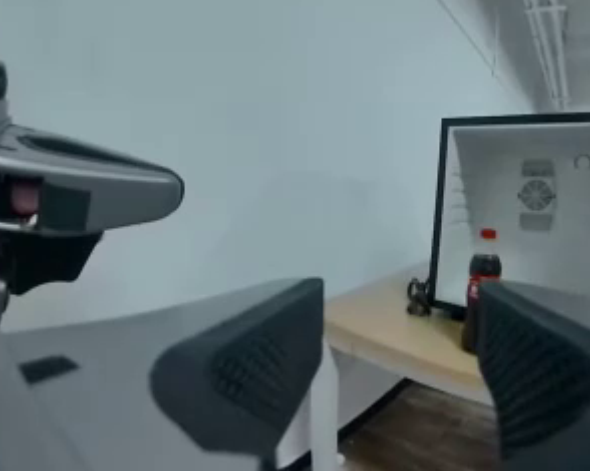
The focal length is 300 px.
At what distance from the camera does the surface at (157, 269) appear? Approx. 68.5 cm
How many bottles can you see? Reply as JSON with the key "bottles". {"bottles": 1}
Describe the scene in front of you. My two dark gripper fingers are in the foreground, with a grey mechanical part at the left. Beyond them, a dark bottle with a red cap stands on a light wooden table, in front of an open, box-like unit with a dark frame, a white interior and a round vent. Behind is a plain pale wall, and some dark wood-look floor shows below the table.
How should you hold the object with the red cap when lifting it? Grip it gently around the body, keeping it upright.
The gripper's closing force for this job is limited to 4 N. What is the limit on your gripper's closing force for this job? My closing force is limited to 4 N.
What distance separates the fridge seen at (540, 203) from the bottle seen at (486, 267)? Approx. 34.5 cm
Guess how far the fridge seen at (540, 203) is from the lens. Approx. 62.7 cm
